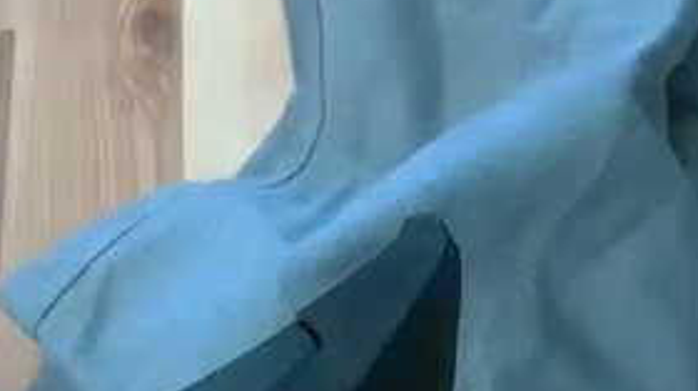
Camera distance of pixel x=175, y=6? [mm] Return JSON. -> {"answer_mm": 236}
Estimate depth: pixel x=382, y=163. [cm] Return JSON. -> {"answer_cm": 18.9}
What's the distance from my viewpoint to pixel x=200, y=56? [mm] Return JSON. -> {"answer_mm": 230}
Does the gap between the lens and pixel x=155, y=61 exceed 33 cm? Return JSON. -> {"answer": false}
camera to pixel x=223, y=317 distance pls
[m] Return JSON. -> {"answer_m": 0.175}
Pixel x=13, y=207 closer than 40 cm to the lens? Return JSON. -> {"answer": true}
